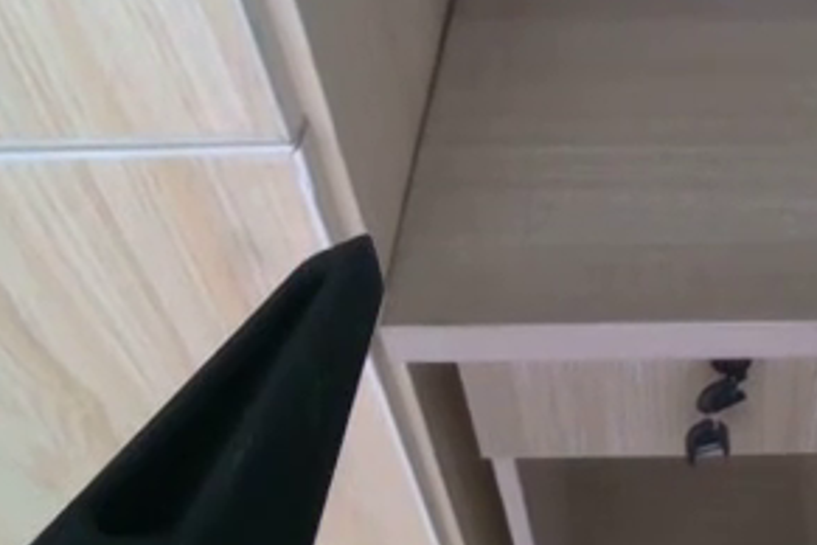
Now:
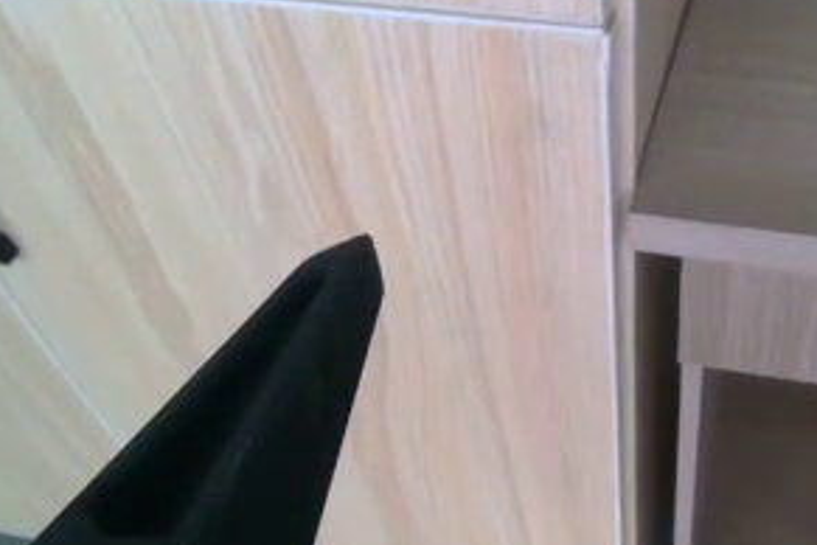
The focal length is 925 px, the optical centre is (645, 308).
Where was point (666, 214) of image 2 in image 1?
[426, 323]
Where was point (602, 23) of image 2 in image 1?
[289, 138]
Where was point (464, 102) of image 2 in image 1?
[156, 238]
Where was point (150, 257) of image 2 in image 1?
out of view
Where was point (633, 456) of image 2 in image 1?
out of view
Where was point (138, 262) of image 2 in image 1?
out of view
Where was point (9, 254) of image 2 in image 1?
out of view
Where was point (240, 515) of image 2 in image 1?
on the gripper
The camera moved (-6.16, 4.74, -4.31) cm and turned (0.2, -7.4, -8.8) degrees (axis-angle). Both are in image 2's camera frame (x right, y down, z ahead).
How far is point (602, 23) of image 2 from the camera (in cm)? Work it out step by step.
Same point in image 1: (289, 138)
Lens distortion: small
Without the rotation = (289, 138) rotated by (-0.2, 7.4, 8.8) degrees = (448, 106)
Disparity in x = 448 - 602 = -154 px
Pixels from centre = 448 - 645 = -197 px
Depth = (focal length * move right - pixels from centre * move ahead) / disparity = (925 * (-6.16) - (-197) * (-4.31)) / (-154) = (-5698 - 849.07) / (-154) = -6547.07 / (-154) = 42.5 cm
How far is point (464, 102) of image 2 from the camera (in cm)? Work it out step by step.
Same point in image 1: (156, 238)
Lens distortion: small
Without the rotation = (156, 238) rotated by (-0.2, 7.4, 8.8) degrees = (314, 184)
Disparity in x = 314 - 464 = -150 px
Pixels from centre = 314 - 645 = -331 px
Depth = (focal length * move right - pixels from centre * move ahead) / disparity = (925 * (-6.16) - (-331) * (-4.31)) / (-150) = (-5698 - 1426.61) / (-150) = -7124.61 / (-150) = 47.5 cm
